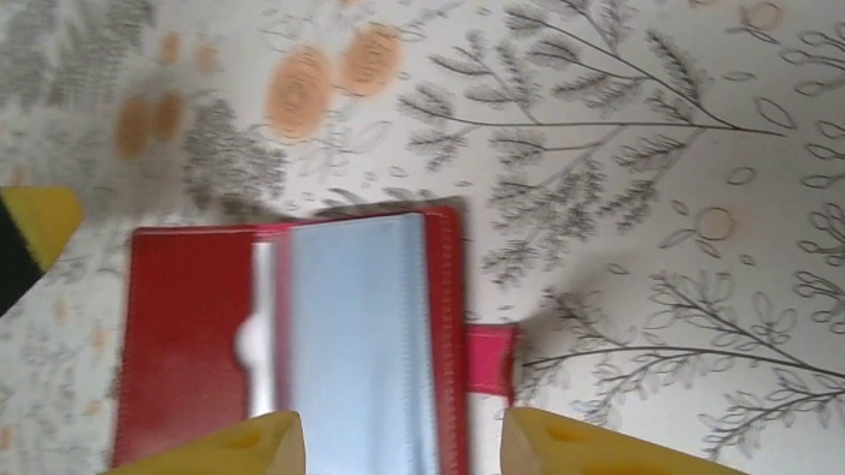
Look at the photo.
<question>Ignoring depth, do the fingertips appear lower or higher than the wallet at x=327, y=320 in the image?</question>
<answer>In the image, the fingertips appear lower than the wallet at x=327, y=320.</answer>
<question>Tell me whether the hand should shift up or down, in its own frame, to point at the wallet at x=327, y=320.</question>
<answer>It's down in the gripper's frame.</answer>
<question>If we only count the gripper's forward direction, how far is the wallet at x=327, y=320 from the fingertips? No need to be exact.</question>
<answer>The wallet at x=327, y=320 is 11 centimeters ahead.</answer>
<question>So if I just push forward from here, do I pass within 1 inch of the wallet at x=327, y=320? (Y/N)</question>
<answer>N</answer>
